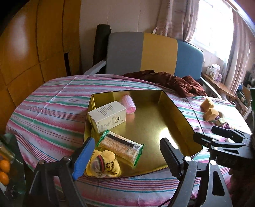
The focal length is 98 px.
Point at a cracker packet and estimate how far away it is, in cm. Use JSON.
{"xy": [121, 147], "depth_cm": 21.1}
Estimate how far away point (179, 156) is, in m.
0.073
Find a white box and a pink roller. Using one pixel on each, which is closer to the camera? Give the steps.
White box: at (108, 117), depth ≈ 25.1 cm
Pink roller: at (129, 104), depth ≈ 32.4 cm
Comparison: 25.1 < 32.4
Closer: white box
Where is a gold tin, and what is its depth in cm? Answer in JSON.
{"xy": [180, 114], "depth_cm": 27.8}
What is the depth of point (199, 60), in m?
0.800
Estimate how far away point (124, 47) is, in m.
0.866
